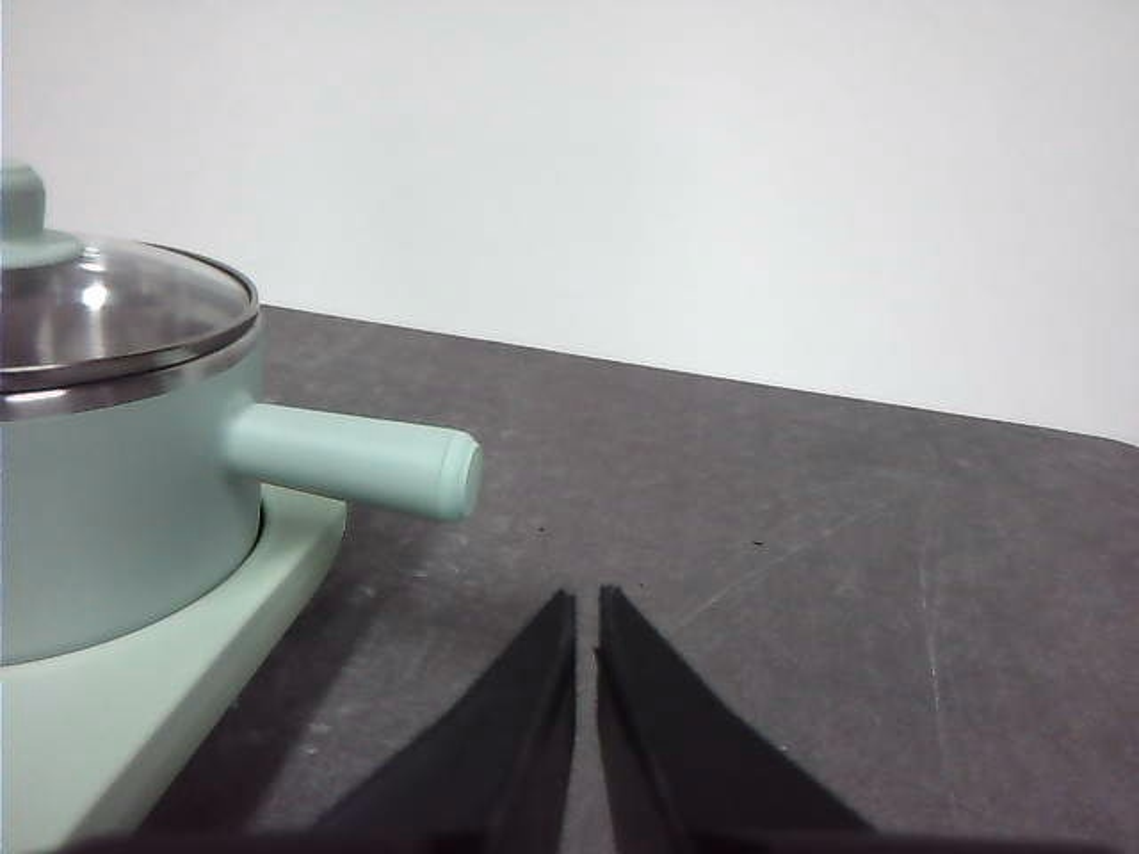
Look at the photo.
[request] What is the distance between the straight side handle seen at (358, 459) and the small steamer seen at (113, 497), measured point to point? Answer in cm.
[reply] 7.0
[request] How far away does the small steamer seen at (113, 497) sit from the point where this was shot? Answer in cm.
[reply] 23.7
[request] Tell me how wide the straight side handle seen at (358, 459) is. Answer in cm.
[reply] 2.8
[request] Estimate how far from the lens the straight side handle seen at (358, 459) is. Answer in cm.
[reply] 26.2
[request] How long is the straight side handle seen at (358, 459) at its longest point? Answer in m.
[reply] 0.084
